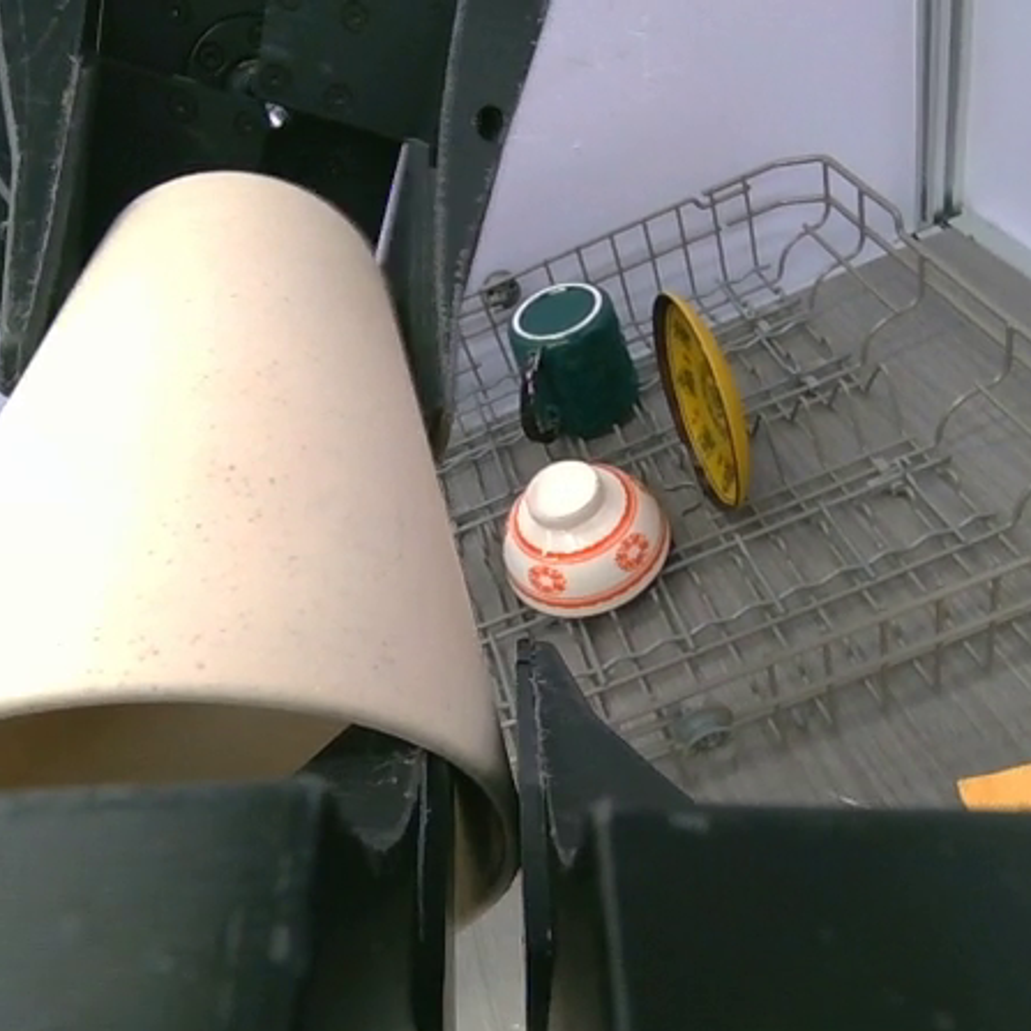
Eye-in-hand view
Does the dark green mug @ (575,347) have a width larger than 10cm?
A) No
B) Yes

A

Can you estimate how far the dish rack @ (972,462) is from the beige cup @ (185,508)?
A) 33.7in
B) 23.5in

B

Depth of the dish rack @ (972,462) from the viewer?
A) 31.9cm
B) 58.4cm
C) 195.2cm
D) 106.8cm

B

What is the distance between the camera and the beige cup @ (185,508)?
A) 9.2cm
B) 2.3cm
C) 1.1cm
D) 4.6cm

A

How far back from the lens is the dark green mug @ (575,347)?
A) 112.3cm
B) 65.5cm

B

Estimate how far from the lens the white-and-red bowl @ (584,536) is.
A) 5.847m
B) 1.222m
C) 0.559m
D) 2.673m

C

